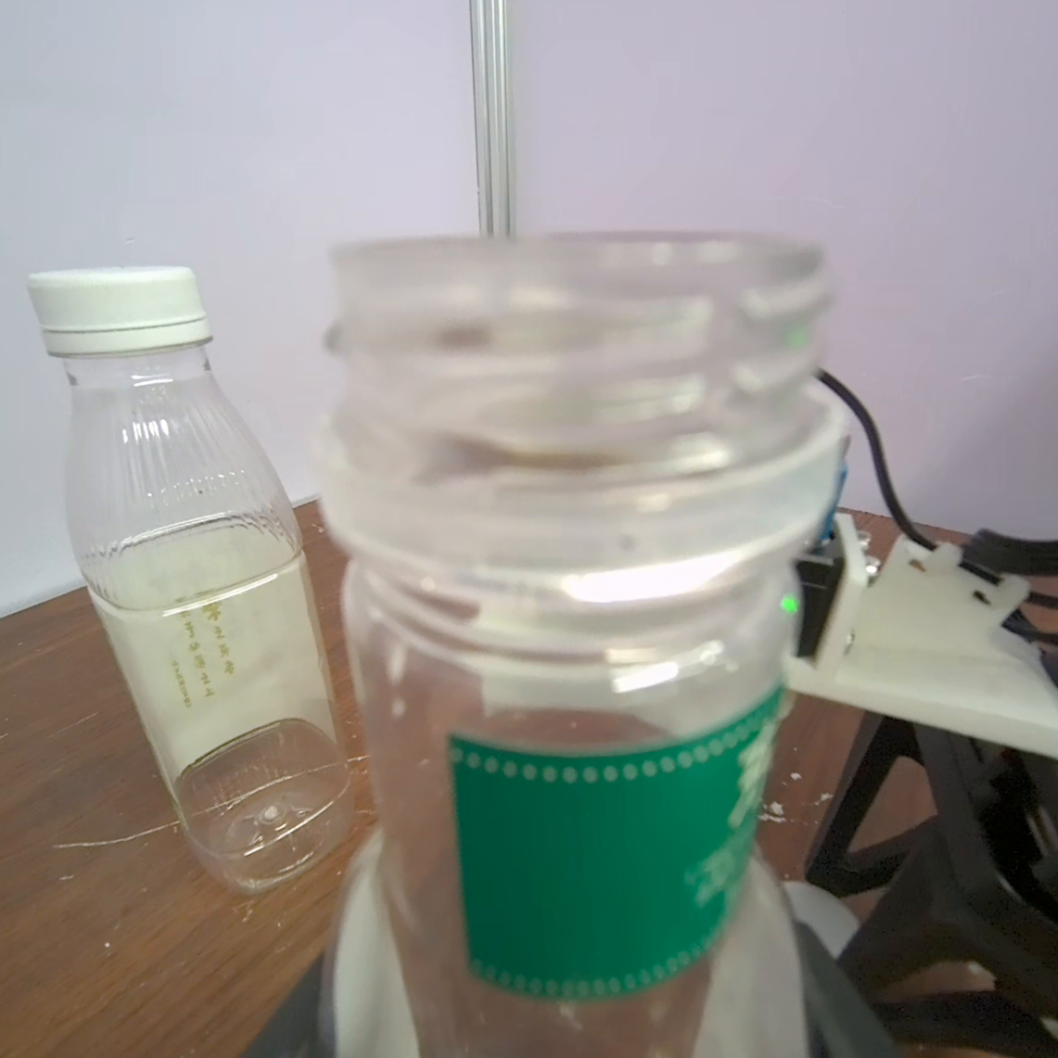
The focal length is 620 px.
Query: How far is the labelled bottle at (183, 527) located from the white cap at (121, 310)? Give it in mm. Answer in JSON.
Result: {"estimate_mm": 55}
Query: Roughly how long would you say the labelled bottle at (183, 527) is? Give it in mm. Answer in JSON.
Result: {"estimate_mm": 200}
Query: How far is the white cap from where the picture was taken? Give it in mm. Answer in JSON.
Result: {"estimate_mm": 161}
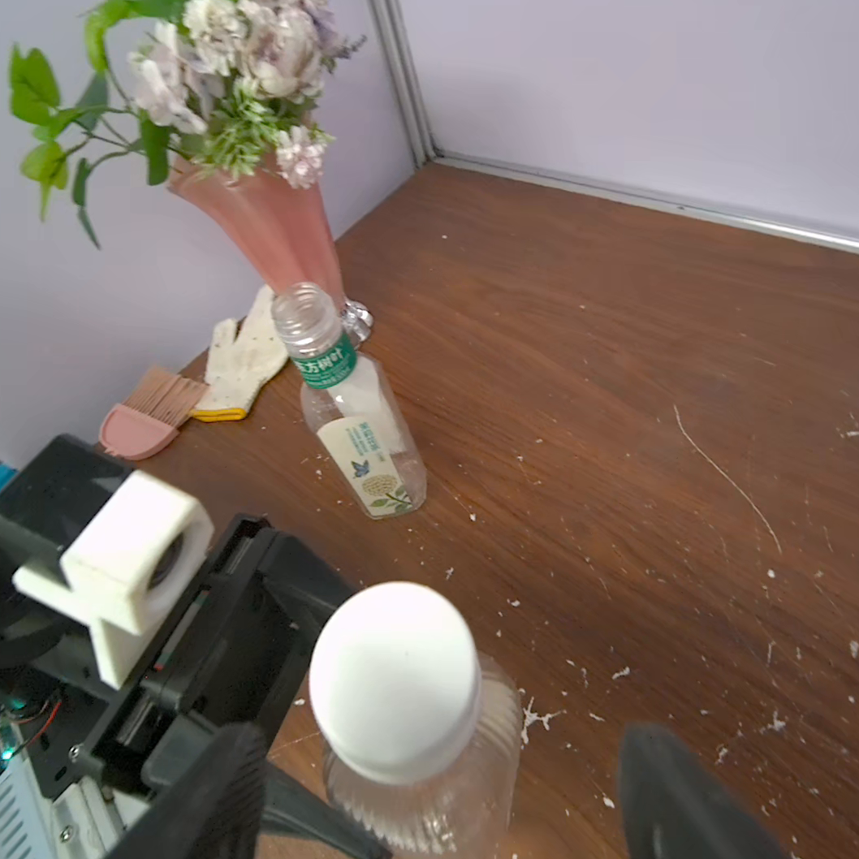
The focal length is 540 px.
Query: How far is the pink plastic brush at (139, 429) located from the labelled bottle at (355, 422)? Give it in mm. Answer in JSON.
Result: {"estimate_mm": 368}
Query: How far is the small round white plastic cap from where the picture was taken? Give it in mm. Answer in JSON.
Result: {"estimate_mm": 122}
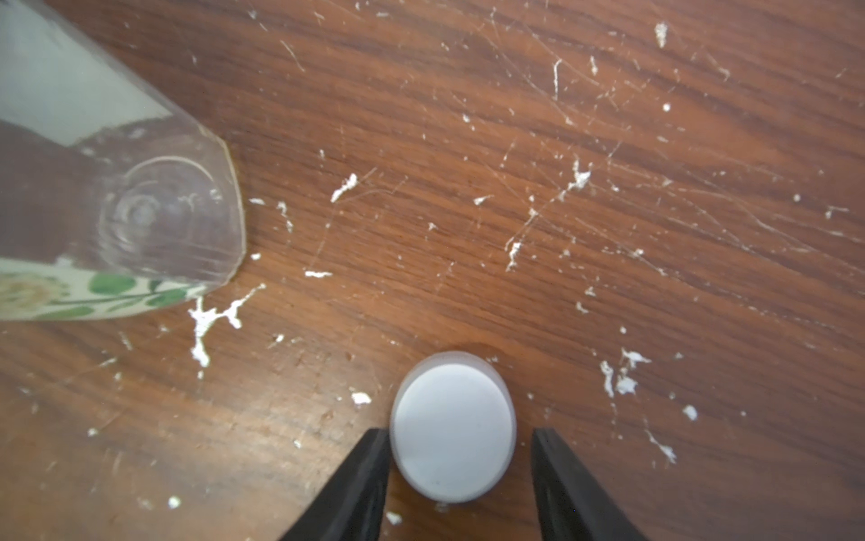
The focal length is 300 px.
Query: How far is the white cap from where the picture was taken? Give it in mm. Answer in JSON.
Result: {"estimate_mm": 100}
